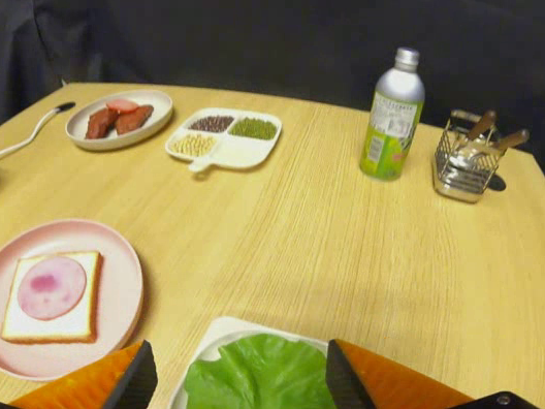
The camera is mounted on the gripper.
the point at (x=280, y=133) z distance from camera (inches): 20.7
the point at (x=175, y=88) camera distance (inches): 27.6
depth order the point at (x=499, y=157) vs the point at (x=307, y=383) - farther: point at (x=499, y=157)
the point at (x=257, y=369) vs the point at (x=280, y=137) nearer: point at (x=257, y=369)
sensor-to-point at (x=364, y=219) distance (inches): 14.9
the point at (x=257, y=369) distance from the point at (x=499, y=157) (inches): 14.8
